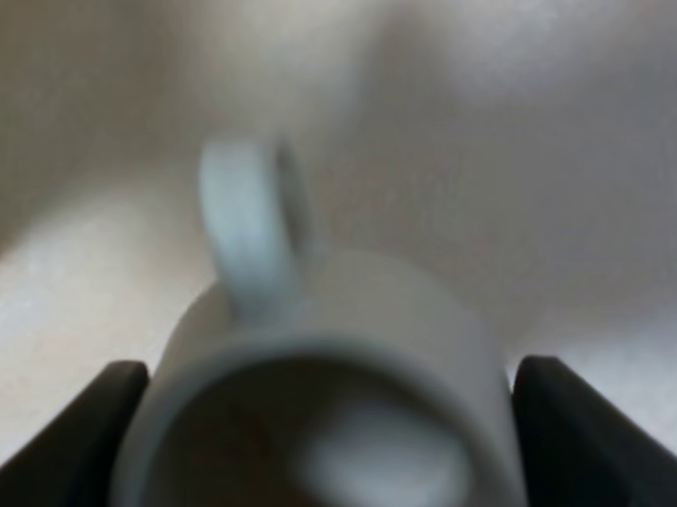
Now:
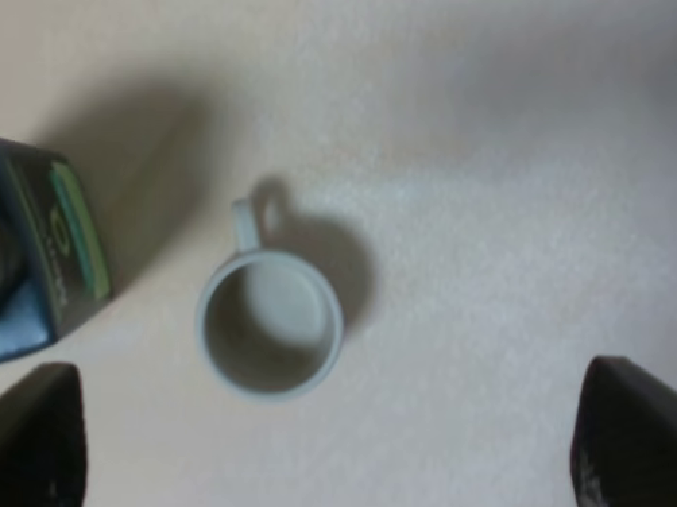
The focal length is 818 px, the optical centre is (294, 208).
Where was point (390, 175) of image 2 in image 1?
[625, 54]
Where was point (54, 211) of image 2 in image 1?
out of view
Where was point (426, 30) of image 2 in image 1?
out of view
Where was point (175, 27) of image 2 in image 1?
out of view
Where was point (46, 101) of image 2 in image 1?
out of view
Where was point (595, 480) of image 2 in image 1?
on the gripper
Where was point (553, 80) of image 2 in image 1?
out of view
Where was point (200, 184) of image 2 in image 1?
[183, 46]
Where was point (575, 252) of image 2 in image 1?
out of view
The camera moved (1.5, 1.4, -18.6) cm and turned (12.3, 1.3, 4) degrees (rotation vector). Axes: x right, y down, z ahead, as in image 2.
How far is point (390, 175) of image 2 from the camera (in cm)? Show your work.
Same point in image 1: (625, 54)
Lens distortion: small
Corrected for the turn = (625, 54) rotated by (-12.3, -1.3, -4) degrees = (592, 210)
Parallax in x = 592 − 390 = 202 px
Pixels from centre = 592 − 294 = 298 px
Depth = (focal length × move right − pixels from centre × move ahead) / parallax = (818 × 1.5 − 298 × (-18.6)) / 202 = (1227 − (-5542.8)) / 202 = 6769.8 / 202 = 33.5 cm
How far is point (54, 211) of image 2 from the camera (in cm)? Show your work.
Same point in image 1: out of view, so can't triangulate
Depth ≈ 26.3 cm
